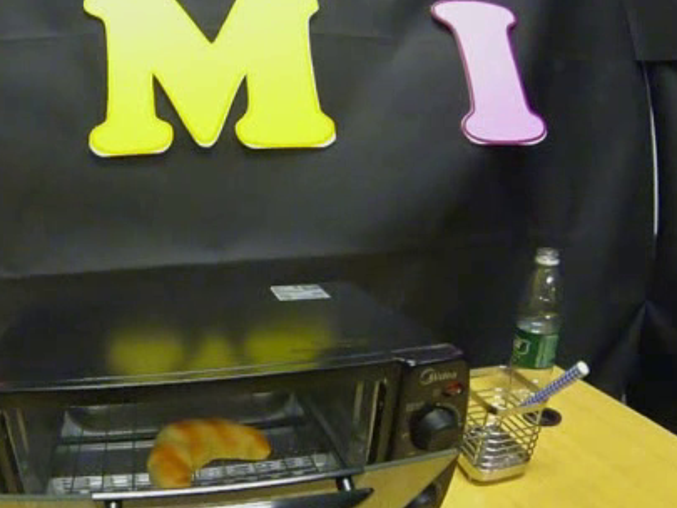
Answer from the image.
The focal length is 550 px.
Is it more than 970 millimetres from the camera to point column 475, row 139?
Answer: no
Which has the larger distance to the camera, point column 164, row 0 or the croissant at column 209, row 448?
Answer: point column 164, row 0
I'm trying to figure out how much farther back point column 458, row 76 is than point column 97, row 376. Any idea in millimetres?
Answer: 495 millimetres
